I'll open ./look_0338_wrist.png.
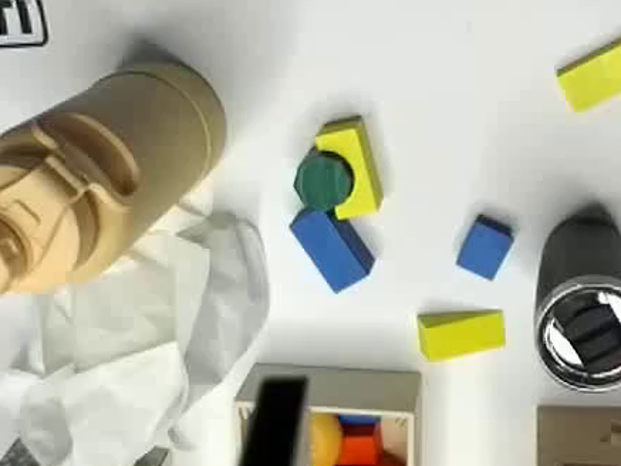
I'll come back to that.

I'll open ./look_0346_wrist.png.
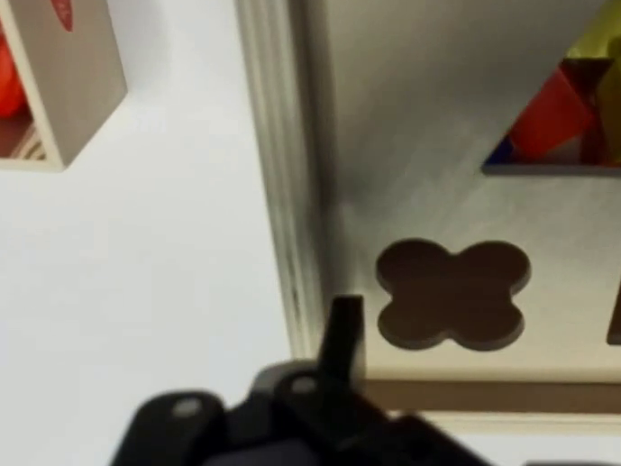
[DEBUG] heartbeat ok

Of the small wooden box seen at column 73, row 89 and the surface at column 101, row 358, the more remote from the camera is the surface at column 101, row 358.
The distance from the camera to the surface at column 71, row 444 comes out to 435 mm.
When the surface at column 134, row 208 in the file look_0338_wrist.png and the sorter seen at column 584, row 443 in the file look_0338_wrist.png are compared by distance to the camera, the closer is the surface at column 134, row 208 in the file look_0338_wrist.png.
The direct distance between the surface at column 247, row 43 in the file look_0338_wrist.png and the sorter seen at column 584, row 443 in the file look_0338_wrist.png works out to 359 mm.
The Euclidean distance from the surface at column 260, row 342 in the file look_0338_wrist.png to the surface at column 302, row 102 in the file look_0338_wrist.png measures 189 mm.
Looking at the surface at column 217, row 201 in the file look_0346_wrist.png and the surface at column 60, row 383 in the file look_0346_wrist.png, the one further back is the surface at column 60, row 383 in the file look_0346_wrist.png.
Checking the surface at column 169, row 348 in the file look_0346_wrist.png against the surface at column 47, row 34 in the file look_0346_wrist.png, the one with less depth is the surface at column 47, row 34 in the file look_0346_wrist.png.
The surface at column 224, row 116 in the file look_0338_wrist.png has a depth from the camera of 740 mm.
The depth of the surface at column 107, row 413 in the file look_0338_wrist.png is 745 mm.
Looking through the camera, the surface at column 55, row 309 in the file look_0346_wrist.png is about 361 mm away.
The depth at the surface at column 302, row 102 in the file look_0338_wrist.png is 726 mm.
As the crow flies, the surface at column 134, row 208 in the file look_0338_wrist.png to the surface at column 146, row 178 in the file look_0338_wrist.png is 21 mm.
